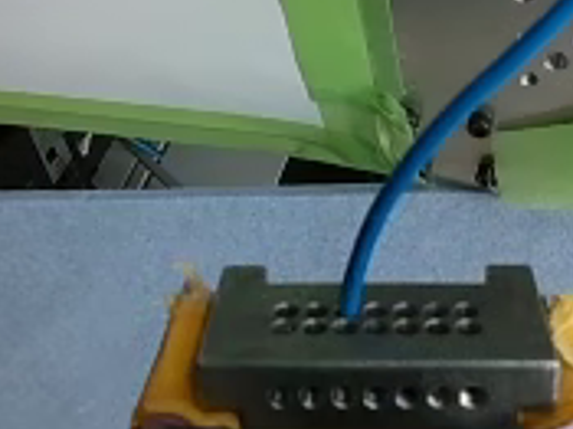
please estimate depth for the spot at pixel 158,175
Use centimetres. Digits only. -> 108.3
What is the distance between the camera and the spot at pixel 322,122 in centimetres? Digits only. -> 43.1
What is the depth value of the spot at pixel 11,198 in centimetres? Digits only. -> 47.3
Depth to the spot at pixel 178,191, please. Use centimetres. Digits only. -> 45.5
The spot at pixel 463,217 and the spot at pixel 178,191: distance in centimetres? Digits only. -> 13.0
how much further is the spot at pixel 145,309 than the spot at pixel 103,11 from the cam
Use centimetres. Digits only. -> 8.8
